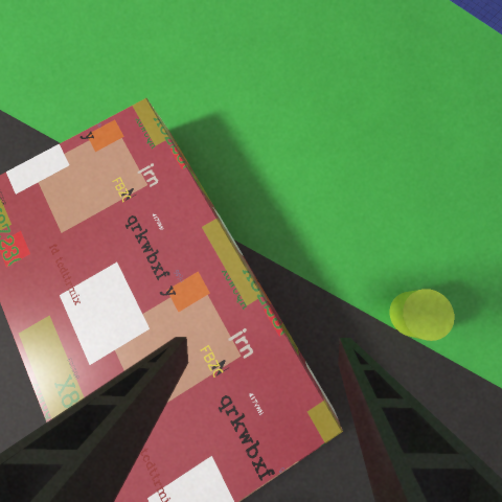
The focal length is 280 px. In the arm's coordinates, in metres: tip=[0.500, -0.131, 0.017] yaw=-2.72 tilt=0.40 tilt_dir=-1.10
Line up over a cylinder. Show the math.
Cylinder: pixel (423, 314)
Spot straight below the gripper: (271, 338)
Error right in the image ≈ 0.093 m
Error up in the image ≈ 0.014 m
Image right, in the arm's axes = (cos(yaw), sin(yaw)) = (cos(-2.72), sin(-2.72)) = (-0.912, -0.409)
Image up, in the arm's axes = (-sin(yaw), cos(yaw)) = (0.409, -0.912)
Move = error right × image right + error up × image up = 0.093 × (-0.912, -0.409) + 0.014 × (0.409, -0.912) = (-0.079, -0.051) m
Target = tip + move = (0.500, -0.131) + (-0.079, -0.051) = (0.421, -0.182) m
Distance to move = √((-0.079)² + (-0.051)²) = 0.094 m
Lined up before moving (within 0.02 m)? 0.094 ≥ 0.02, so no
